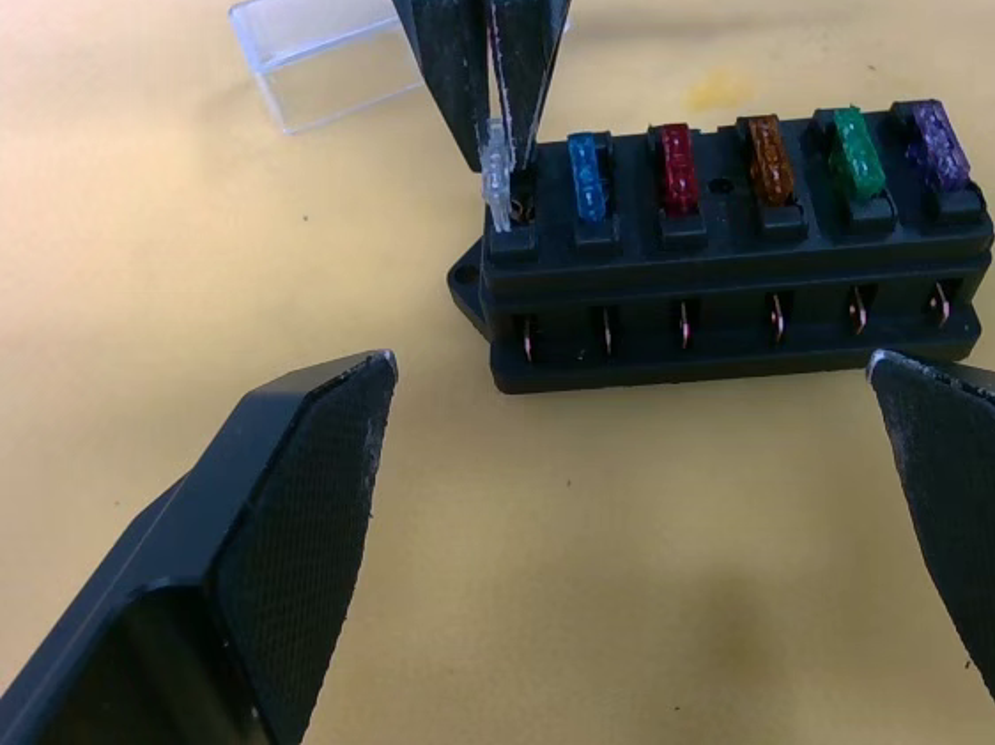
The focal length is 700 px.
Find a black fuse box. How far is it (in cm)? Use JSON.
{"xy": [740, 285], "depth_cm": 13.7}
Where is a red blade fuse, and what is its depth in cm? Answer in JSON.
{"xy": [772, 177], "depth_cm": 13.5}
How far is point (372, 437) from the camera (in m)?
0.093
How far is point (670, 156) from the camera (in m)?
0.138
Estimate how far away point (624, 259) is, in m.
0.132
